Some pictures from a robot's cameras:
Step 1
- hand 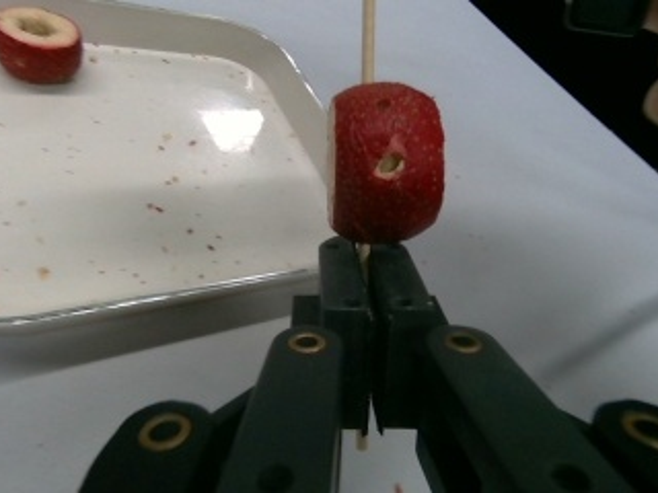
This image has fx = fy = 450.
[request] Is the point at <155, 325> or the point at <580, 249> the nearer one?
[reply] the point at <155, 325>
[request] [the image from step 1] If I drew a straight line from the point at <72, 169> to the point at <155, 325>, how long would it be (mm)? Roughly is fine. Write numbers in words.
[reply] sixty-three millimetres
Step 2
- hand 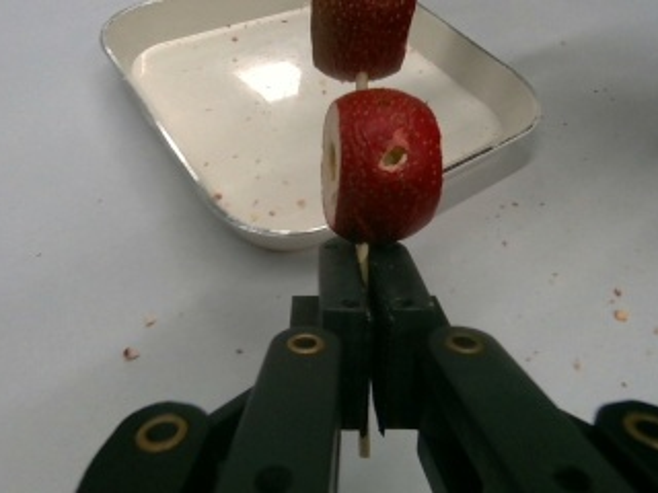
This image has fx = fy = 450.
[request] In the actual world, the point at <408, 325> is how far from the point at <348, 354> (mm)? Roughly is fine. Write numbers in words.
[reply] eleven millimetres
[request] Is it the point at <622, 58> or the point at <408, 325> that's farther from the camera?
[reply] the point at <622, 58>
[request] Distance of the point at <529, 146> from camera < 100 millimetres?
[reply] no
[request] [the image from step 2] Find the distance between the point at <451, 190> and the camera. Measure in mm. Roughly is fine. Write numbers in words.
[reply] one hundred eighty-one millimetres
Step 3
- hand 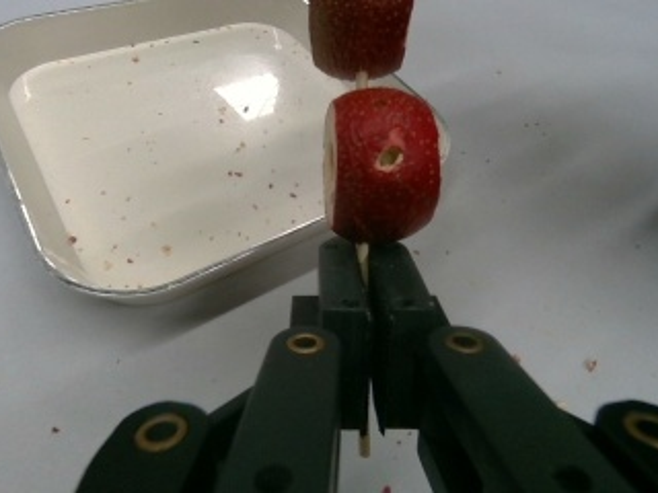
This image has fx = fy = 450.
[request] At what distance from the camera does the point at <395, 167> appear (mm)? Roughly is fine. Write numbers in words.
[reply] eighty-four millimetres
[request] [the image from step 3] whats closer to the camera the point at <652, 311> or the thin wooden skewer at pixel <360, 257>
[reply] the thin wooden skewer at pixel <360, 257>
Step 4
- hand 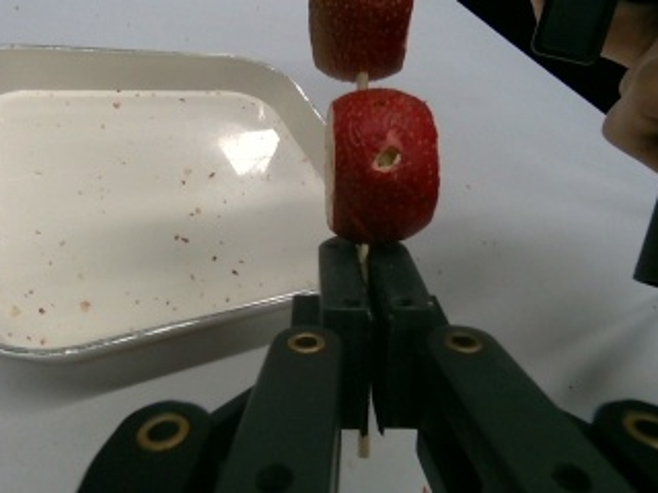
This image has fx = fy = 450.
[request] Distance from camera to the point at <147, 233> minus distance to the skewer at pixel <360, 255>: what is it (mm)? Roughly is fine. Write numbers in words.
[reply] sixty-one millimetres
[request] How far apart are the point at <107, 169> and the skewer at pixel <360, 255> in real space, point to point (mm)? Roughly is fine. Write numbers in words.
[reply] one hundred twenty-six millimetres
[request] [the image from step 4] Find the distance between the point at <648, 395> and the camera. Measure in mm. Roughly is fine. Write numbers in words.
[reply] one hundred eighty-nine millimetres
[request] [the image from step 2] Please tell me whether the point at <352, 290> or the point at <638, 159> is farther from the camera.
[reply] the point at <638, 159>
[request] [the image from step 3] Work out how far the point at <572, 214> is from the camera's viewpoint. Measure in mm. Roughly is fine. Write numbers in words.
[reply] one hundred eighty-seven millimetres
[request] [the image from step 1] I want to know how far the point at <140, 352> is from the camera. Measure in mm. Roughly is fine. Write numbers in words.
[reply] one hundred twenty-two millimetres
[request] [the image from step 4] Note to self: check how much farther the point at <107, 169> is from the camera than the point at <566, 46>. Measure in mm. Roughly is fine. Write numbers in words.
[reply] thirty-five millimetres
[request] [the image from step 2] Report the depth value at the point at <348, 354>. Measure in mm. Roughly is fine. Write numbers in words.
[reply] seventy-seven millimetres
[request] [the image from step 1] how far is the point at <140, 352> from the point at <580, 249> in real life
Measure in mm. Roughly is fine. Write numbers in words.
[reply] two hundred thirty-five millimetres
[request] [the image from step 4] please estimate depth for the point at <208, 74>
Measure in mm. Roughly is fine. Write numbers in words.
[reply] two hundred twenty-nine millimetres
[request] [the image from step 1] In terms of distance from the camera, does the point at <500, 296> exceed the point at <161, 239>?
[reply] yes
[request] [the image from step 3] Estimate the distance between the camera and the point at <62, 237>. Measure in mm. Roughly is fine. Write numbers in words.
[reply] one hundred thirty-nine millimetres
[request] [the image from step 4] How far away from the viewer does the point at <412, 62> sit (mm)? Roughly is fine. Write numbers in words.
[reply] three hundred fifty-five millimetres
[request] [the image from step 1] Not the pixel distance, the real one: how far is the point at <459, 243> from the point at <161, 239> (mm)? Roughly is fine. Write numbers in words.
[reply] one hundred thirty-five millimetres
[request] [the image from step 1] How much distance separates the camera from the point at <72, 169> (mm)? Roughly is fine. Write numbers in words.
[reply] one hundred forty-six millimetres
